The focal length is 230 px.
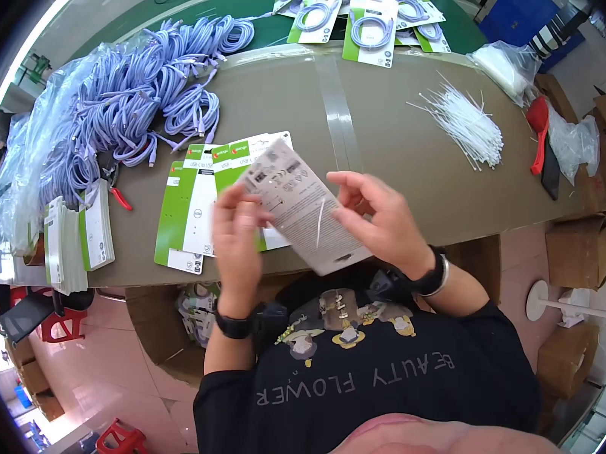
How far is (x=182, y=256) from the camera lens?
13.35 inches

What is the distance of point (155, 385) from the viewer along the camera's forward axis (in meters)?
1.075

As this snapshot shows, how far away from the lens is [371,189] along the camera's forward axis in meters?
0.223

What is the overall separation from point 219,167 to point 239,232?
16.1 cm

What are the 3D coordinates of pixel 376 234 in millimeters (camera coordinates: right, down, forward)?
(74, 7, 224)

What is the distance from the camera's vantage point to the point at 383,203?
21.8 centimetres

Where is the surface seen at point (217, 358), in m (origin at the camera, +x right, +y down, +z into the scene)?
(-0.129, 0.192, 0.286)

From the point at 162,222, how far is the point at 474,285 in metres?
0.502

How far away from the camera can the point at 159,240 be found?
34.4cm

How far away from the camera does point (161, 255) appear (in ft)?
1.123

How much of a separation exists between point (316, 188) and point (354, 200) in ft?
0.159

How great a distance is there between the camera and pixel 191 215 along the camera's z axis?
0.344m

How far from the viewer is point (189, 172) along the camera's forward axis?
1.147 ft

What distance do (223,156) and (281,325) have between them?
271 millimetres

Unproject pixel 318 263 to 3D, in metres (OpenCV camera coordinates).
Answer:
(0.021, 0.051, 0.321)

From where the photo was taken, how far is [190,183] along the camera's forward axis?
1.143 feet

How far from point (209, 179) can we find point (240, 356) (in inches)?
10.71
